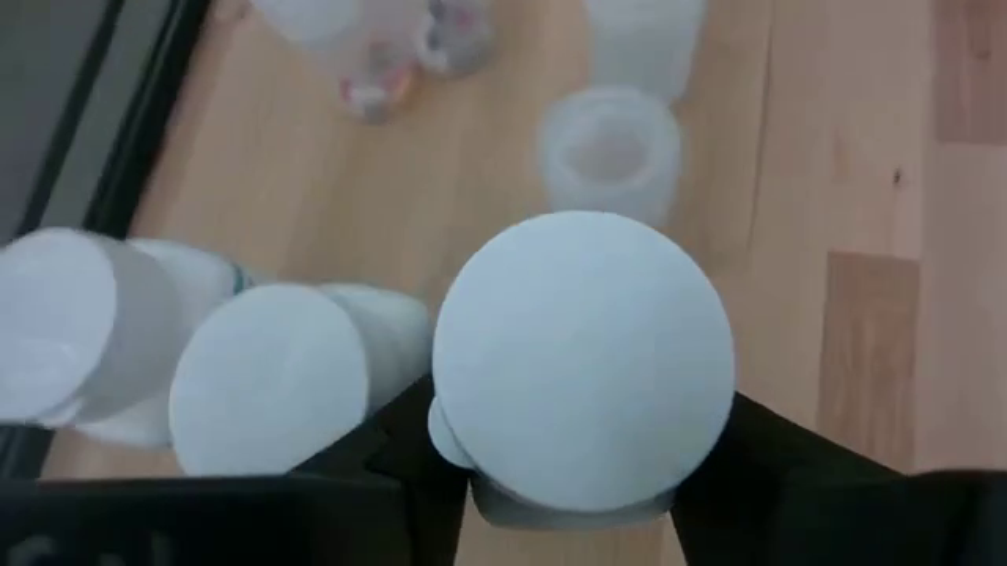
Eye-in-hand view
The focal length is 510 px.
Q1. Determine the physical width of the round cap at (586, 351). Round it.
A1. Something like 4 centimeters.

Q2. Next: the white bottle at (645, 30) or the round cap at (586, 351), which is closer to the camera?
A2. The round cap.

